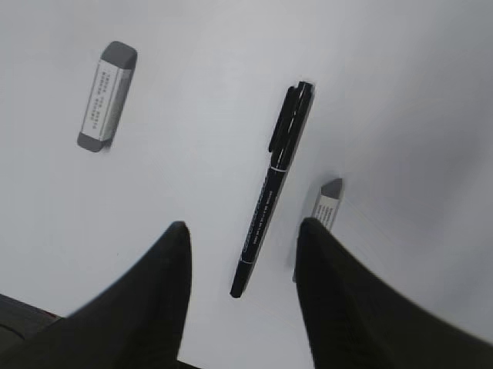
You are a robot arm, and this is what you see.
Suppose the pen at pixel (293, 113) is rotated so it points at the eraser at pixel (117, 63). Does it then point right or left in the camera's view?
Left
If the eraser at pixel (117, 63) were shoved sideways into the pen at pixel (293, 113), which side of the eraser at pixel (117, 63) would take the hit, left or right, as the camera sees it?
Right
